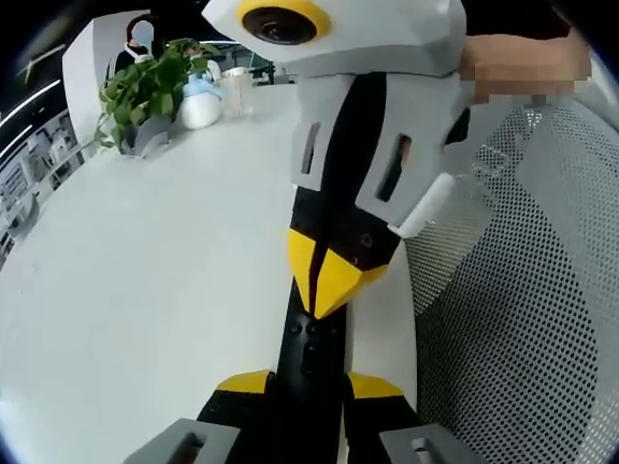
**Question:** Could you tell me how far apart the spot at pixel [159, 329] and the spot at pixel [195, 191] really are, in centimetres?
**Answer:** They're about 18.7 centimetres apart.

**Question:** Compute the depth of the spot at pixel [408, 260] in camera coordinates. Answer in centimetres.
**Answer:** The depth is 18.2 centimetres.

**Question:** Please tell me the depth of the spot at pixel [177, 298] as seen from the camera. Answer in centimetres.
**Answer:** The camera is 15.4 centimetres from the spot at pixel [177, 298].

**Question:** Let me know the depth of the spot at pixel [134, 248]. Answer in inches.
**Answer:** The camera is 7.7 inches from the spot at pixel [134, 248].

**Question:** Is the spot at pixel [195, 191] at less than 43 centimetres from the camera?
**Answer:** Yes

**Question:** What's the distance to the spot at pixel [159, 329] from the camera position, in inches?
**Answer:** Close to 5.2 inches.

